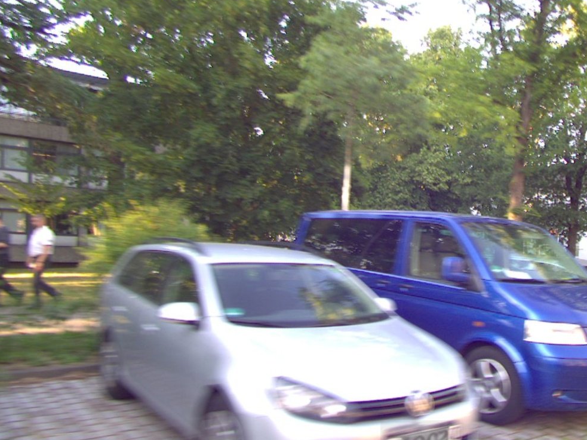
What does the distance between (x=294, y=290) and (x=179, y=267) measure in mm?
1197

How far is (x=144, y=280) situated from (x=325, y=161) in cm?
1225

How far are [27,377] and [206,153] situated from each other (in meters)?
9.55

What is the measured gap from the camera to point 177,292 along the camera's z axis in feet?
15.9

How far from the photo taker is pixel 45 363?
678 centimetres

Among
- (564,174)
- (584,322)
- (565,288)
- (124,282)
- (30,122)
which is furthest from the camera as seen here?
(30,122)

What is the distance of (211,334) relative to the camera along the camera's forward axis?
395 centimetres

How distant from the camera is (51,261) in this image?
39.2 feet

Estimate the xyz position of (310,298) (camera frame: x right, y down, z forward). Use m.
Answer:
(0.14, 0.61, 4.82)

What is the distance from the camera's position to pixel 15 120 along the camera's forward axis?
39.7 meters

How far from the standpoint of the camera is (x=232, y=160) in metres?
15.8

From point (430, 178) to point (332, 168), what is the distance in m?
18.5

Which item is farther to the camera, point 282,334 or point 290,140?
point 290,140

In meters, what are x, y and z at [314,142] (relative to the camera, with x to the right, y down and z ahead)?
(0.65, -2.13, 17.29)

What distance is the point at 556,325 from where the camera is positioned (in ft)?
15.6

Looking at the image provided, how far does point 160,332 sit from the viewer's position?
4.56m

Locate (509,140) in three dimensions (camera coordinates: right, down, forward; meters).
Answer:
(3.77, -1.37, 10.06)

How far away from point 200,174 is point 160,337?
1154 centimetres

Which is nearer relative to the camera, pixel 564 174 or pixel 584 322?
pixel 584 322

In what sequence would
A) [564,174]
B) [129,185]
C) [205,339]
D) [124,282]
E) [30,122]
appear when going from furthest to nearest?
[30,122]
[564,174]
[129,185]
[124,282]
[205,339]

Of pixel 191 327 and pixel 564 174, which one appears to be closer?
pixel 191 327

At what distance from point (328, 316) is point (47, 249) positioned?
8746 mm

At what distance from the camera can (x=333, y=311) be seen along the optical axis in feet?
14.3
